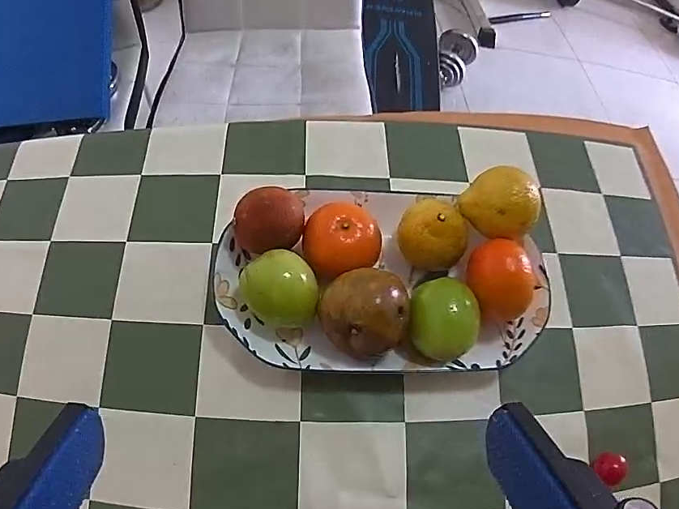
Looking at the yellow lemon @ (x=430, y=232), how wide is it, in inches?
2 inches

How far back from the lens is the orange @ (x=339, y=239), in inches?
Its depth is about 14 inches.

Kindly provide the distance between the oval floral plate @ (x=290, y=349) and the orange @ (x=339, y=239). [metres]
Just about 0.09 metres.

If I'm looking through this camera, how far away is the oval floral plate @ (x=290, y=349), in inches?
The oval floral plate @ (x=290, y=349) sits about 14 inches away.

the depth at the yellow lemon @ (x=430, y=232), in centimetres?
Close to 37 centimetres.

